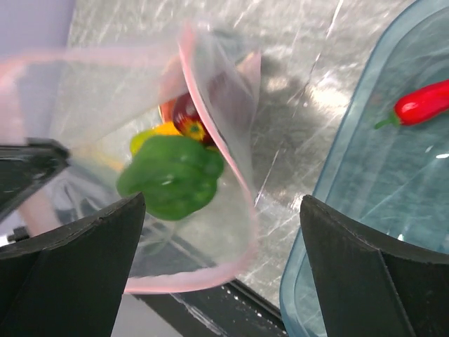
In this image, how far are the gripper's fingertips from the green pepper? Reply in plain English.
My estimate: 7.3 cm.
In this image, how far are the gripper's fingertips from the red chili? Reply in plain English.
The fingertips are 21.9 cm from the red chili.
